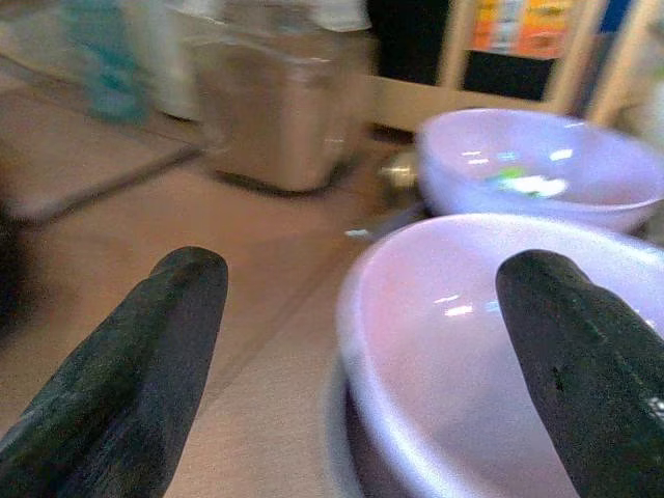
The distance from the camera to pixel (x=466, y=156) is 28.8 centimetres.
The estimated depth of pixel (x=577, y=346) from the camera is 7.0 centimetres.
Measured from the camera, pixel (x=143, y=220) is 29.5 centimetres away.
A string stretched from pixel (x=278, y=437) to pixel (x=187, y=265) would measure 11.2 centimetres.
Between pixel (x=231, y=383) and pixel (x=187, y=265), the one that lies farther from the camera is pixel (x=231, y=383).
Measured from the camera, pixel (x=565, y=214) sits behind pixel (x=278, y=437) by 3.0 centimetres.
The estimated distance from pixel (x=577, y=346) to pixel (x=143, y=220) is 28.8 centimetres.
